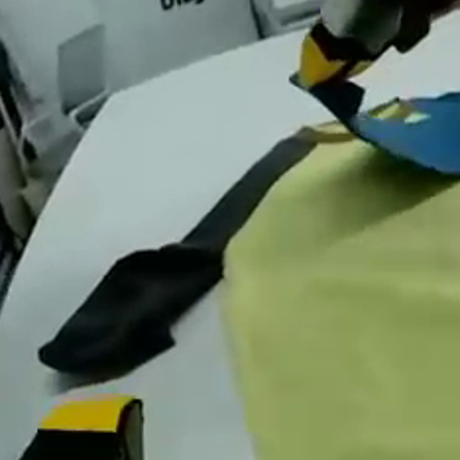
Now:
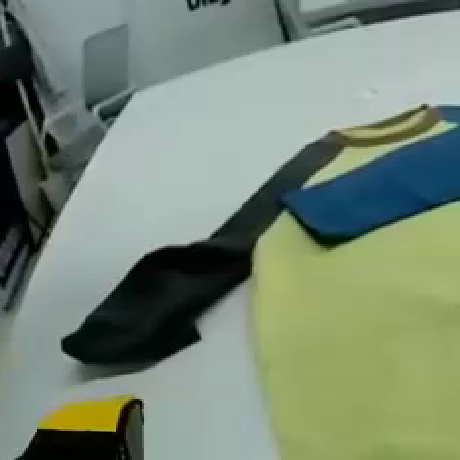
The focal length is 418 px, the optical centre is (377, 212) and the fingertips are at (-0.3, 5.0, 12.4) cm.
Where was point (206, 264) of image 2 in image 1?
[178, 267]
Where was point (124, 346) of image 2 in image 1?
[101, 354]
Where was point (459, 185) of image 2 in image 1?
[434, 178]
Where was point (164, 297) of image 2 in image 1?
[138, 302]
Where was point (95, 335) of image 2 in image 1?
[71, 343]
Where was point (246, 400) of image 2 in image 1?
[223, 404]
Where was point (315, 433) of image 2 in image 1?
[295, 436]
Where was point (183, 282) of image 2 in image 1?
[157, 286]
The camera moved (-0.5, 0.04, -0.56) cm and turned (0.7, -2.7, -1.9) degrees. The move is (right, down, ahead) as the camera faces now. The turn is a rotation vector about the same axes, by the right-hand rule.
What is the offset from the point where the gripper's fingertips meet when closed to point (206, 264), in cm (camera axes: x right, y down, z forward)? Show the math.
Match in image 1: (178, 267)
Lens distortion: too large to triangulate
Depth by eye: about 29.5 cm
Right of the camera: about -12.9 cm
Down from the camera: about 3.9 cm
Offset = (right, down, depth) - fingertips = (-12.9, 3.9, 29.5) - (-0.3, 5.0, 12.4) = (-12.6, -1.1, 17.1) cm
Between the fingers? no
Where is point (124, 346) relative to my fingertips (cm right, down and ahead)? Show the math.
Match in image 1: (101, 354)
Lens distortion: too large to triangulate
Depth by eye: about 23.6 cm
Right of the camera: about -17.2 cm
Down from the camera: about 9.1 cm
Offset = (right, down, depth) - fingertips = (-17.2, 9.1, 23.6) - (-0.3, 5.0, 12.4) = (-16.9, 4.1, 11.2) cm
Between the fingers? no
